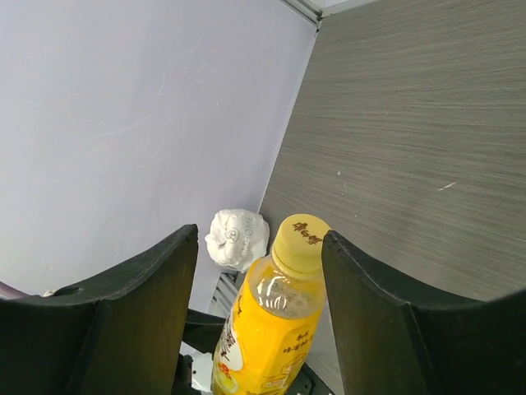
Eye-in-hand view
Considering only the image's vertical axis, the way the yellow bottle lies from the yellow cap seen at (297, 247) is down.
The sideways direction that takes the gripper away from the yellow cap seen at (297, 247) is left.
